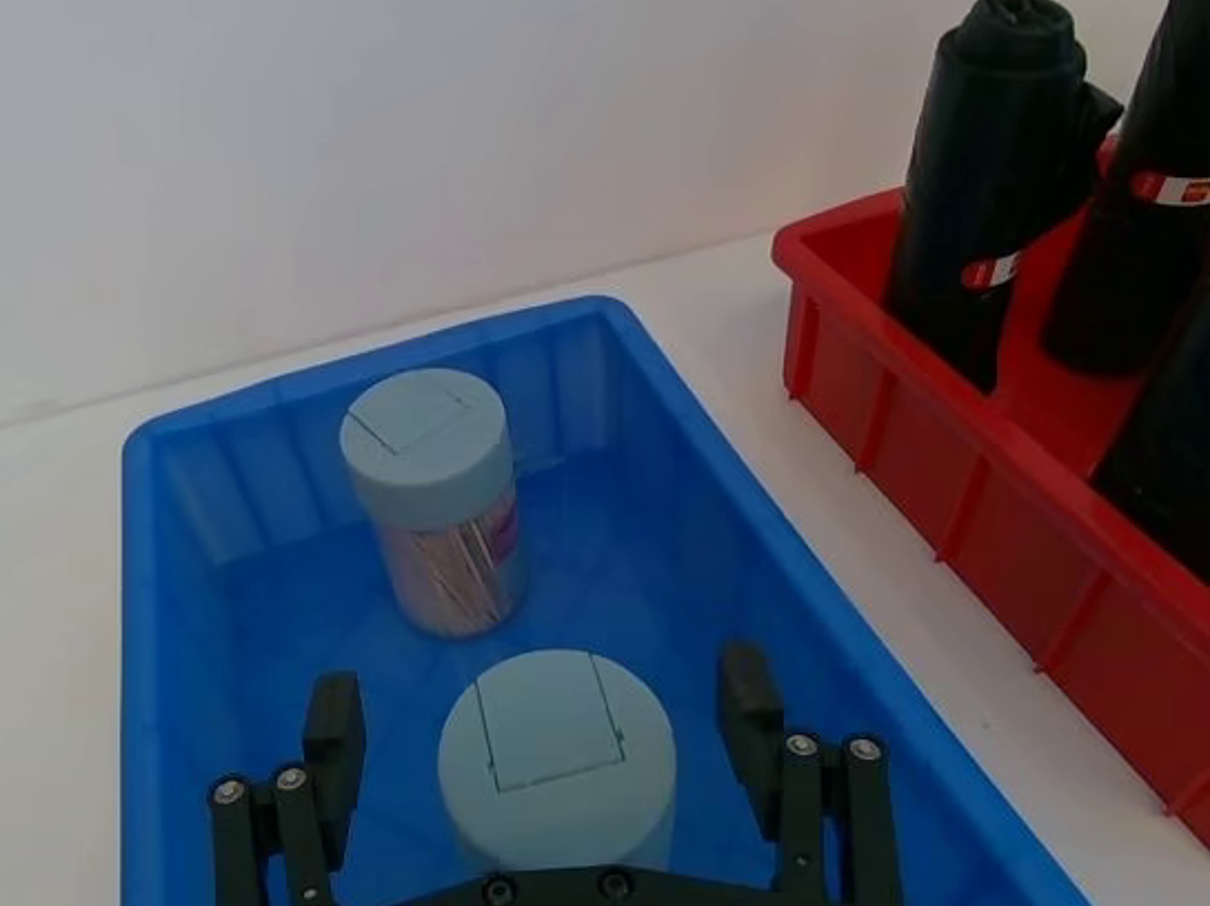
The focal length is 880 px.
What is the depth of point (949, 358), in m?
0.29
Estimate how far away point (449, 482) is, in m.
0.24
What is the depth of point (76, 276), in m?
0.37
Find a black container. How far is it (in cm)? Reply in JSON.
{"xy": [1015, 123], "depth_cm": 23.7}
